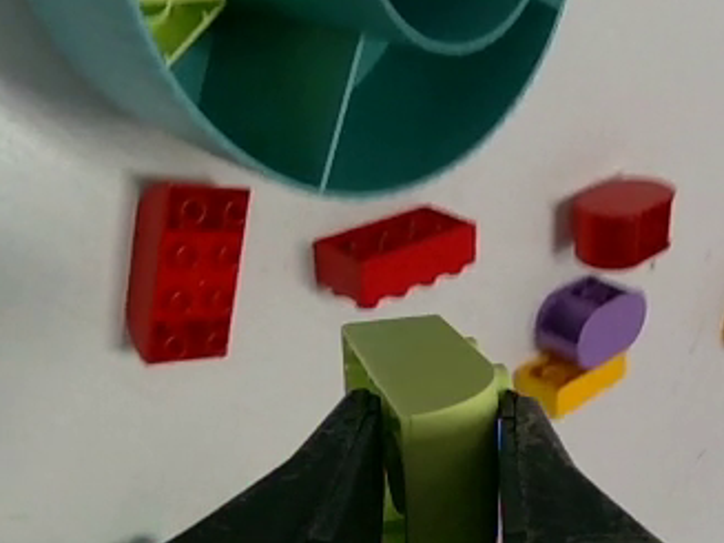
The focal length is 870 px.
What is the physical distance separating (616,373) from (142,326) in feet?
0.955

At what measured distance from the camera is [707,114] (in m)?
0.530

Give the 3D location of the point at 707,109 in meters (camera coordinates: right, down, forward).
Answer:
(0.217, -0.102, 0.529)

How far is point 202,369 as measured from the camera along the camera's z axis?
345 mm

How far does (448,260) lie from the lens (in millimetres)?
370

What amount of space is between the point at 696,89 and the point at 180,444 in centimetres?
36.4

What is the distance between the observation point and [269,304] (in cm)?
35.7

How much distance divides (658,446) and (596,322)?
0.221 meters

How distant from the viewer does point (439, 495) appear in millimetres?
128

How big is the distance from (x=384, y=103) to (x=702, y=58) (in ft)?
0.975

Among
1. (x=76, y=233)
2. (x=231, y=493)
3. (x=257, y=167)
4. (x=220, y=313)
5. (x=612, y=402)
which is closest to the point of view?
(x=257, y=167)

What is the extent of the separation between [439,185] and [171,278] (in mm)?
143

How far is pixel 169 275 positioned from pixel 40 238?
0.133ft

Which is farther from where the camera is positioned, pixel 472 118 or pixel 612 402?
pixel 612 402

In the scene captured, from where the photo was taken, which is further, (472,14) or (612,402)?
(612,402)

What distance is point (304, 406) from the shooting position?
0.386 metres

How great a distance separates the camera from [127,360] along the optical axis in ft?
1.061

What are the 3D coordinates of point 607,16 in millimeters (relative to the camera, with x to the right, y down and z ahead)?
(126, -130, 438)

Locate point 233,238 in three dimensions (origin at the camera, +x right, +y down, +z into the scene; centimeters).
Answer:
(-4.4, -1.1, 31.3)

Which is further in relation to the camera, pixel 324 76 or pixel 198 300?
pixel 198 300

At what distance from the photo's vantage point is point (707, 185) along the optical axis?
0.558 m

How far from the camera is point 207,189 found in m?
0.301

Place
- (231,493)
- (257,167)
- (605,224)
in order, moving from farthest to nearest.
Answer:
(605,224)
(231,493)
(257,167)
